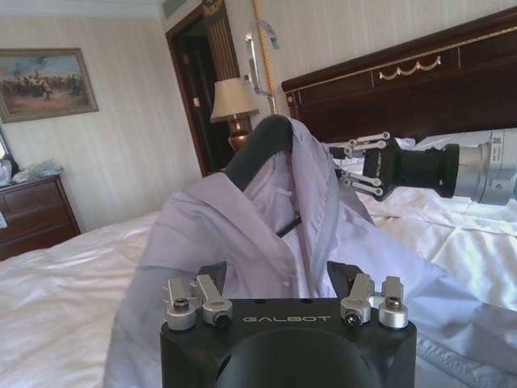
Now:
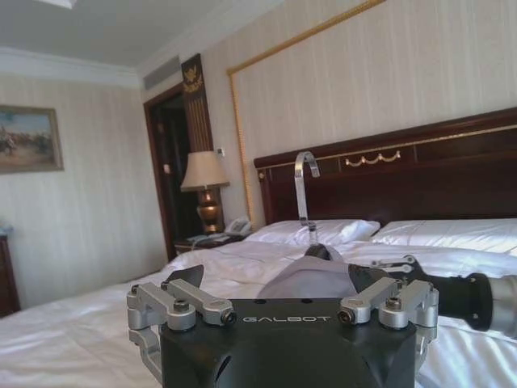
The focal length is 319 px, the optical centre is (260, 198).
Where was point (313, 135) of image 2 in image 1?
[343, 48]
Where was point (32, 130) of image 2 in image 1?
[63, 72]
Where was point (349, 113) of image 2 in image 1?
[383, 18]
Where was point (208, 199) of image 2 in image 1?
[239, 128]
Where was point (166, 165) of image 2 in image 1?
[195, 98]
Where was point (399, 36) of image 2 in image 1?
out of view
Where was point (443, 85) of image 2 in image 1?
out of view
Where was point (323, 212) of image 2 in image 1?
[355, 133]
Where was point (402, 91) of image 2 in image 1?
out of view
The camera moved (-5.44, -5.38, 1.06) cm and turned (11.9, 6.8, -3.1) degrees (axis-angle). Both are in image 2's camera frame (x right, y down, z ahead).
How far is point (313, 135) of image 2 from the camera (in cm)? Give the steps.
Same point in image 1: (343, 48)
Lens distortion: small
Corrected for the turn = (343, 48) rotated by (-11.9, -6.8, 3.1) degrees = (305, 128)
Parallax in x = 305 - 313 = -8 px, too small to triangulate
Depth ≈ 232.7 cm
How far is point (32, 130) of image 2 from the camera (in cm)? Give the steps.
Same point in image 1: (63, 72)
Lens distortion: small
Corrected for the turn = (63, 72) rotated by (-11.9, -6.8, 3.1) degrees = (27, 125)
Parallax in x = 27 - 32 = -5 px, too small to triangulate
Depth ≈ 302.9 cm
